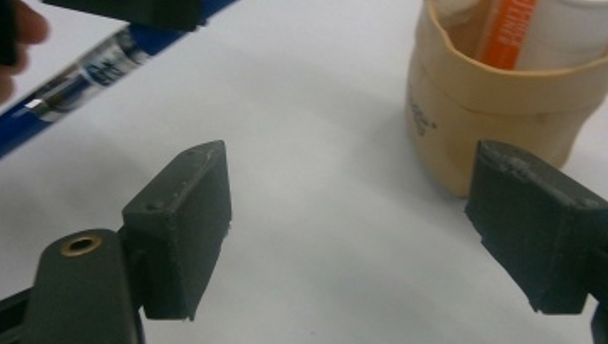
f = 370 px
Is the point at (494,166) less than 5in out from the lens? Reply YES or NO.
YES
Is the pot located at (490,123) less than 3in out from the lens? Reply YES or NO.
NO
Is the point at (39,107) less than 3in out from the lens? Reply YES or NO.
NO
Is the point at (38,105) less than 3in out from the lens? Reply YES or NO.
NO
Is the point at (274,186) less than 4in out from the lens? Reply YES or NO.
NO
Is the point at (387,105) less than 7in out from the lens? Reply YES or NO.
NO
